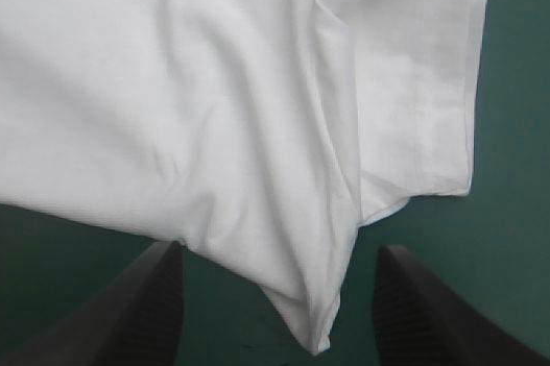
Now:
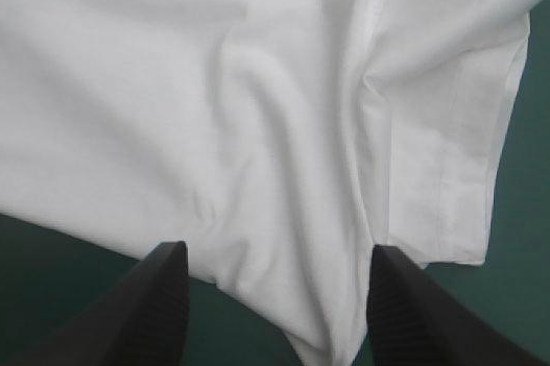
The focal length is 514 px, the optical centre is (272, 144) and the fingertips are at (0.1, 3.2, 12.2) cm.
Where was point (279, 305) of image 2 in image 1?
[251, 257]
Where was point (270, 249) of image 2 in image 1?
[238, 201]
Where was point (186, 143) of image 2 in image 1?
[140, 99]
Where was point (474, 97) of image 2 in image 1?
[441, 11]
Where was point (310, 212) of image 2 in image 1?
[276, 155]
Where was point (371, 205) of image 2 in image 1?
[338, 138]
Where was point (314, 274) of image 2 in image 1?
[285, 220]
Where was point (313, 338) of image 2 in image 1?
[289, 288]
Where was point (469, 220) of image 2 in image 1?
[448, 147]
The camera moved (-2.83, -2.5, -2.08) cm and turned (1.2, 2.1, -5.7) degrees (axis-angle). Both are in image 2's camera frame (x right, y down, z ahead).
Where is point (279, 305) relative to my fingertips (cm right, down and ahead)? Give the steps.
Match in image 1: (251, 257)
Lens distortion: small
With the camera's turn undone = (251, 257) rotated by (-1.2, -2.1, 5.7) degrees = (220, 265)
Shift in x = 220 - 279 = -59 px
Pixels from centre = 220 - 272 = -52 px
Depth = (focal length × move right - pixels from centre × move ahead) / shift = (514 × (-2.83) - (-52) × (-2.08)) / (-59) = (-1454.62 - 108.16) / (-59) = -1562.78 / (-59) = 26.5 cm
Right of the camera = (x - centre x) × depth / focal length = (279 - 272) × 26.5 / 514 = 0.4 cm
Down from the camera = (y - centre y) × depth / focal length = (305 - 144) × 26.5 / 514 = 8.3 cm
Offset = (right, down, depth) - fingertips = (0.4, 8.3, 26.5) - (0.1, 3.2, 12.2) = (0.3, 5.1, 14.3) cm
Would the fingertips close on that exact spot? no
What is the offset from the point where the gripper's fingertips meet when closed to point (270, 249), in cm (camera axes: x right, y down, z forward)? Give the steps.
Match in image 1: (238, 201)
Lens distortion: small
With the camera's turn undone = (238, 201) rotated by (-1.2, -2.1, 5.7) degrees = (213, 207)
Shift in x = 213 - 270 = -57 px
Pixels from centre = 213 - 272 = -59 px
Depth = (focal length × move right - pixels from centre × move ahead) / shift = (514 × (-2.83) - (-59) × (-2.08)) / (-57) = (-1454.62 - 122.72) / (-57) = -1577.34 / (-57) = 27.7 cm
Right of the camera = (x - centre x) × depth / focal length = (270 - 272) × 27.7 / 514 = -0.1 cm
Down from the camera = (y - centre y) × depth / focal length = (249 - 144) × 27.7 / 514 = 5.7 cm
Offset = (right, down, depth) - fingertips = (-0.1, 5.7, 27.7) - (0.1, 3.2, 12.2) = (-0.2, 2.5, 15.5) cm
Would the fingertips close on that exact spot? no
